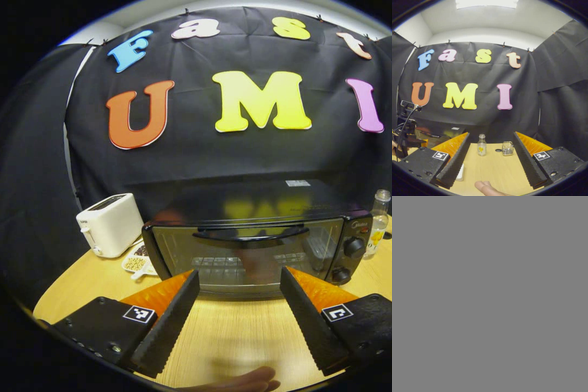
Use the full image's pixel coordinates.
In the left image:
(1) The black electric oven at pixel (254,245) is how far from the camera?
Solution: It's 0.170 m away.
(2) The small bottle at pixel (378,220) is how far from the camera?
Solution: It's 0.193 m away.
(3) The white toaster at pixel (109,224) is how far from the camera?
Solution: It's 0.434 m away.
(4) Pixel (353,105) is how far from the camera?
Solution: It's 0.359 m away.
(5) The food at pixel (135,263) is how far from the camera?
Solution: It's 0.399 m away.
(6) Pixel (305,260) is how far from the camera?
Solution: It's 0.187 m away.
